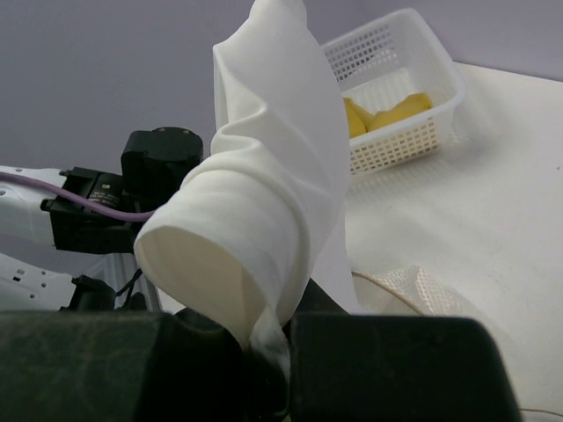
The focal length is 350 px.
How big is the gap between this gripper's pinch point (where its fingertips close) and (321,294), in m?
0.061

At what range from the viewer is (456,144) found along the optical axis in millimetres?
518

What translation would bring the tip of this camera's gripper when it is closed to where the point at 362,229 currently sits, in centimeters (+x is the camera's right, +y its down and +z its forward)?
(11.2, 1.0, 35.0)

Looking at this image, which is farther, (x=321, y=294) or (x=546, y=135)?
(x=546, y=135)

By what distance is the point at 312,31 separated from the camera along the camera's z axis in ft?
2.476

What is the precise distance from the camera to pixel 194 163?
0.305m

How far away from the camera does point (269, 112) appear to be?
0.099 meters

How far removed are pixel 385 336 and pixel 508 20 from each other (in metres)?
0.644

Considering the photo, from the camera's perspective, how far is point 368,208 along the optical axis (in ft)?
1.700

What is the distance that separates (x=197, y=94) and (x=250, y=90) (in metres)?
0.658

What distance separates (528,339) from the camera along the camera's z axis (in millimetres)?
326

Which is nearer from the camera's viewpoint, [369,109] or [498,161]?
[498,161]

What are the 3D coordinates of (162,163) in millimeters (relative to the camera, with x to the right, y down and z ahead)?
(-107, -39, 293)

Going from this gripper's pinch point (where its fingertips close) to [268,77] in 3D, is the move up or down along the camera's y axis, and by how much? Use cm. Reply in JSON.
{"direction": "up", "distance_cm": 5.9}

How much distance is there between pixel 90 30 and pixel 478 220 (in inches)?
26.25

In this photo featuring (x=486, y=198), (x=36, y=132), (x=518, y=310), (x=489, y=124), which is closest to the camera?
(x=518, y=310)

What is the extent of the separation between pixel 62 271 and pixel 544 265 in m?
0.863

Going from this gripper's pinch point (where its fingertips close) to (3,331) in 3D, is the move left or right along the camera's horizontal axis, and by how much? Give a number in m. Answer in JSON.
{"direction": "left", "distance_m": 0.022}

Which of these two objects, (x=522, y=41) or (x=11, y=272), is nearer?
(x=11, y=272)

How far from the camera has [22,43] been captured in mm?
541

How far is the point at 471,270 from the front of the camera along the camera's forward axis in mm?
391

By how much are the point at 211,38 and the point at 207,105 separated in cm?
13.0

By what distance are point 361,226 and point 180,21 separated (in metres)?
0.496

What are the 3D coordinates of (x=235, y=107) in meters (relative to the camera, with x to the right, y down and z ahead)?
(-0.016, -0.030, 0.103)

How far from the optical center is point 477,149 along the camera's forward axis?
494mm

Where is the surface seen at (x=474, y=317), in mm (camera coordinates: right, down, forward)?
(194, 113, 357)

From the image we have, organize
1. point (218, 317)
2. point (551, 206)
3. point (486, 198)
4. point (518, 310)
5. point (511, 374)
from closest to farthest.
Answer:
point (218, 317) < point (511, 374) < point (518, 310) < point (551, 206) < point (486, 198)
